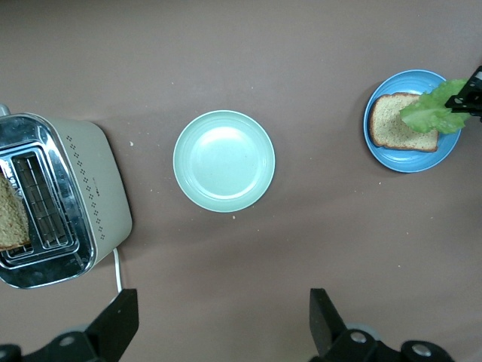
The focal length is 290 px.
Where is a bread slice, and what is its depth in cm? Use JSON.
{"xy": [388, 131], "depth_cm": 56.4}
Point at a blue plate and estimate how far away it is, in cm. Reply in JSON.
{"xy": [416, 81], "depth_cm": 56.7}
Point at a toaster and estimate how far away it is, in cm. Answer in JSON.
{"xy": [57, 162], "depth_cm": 40.6}
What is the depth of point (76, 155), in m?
0.44
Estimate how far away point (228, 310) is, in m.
0.64
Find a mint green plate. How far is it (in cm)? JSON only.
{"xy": [223, 160], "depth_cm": 58.4}
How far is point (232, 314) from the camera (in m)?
0.64
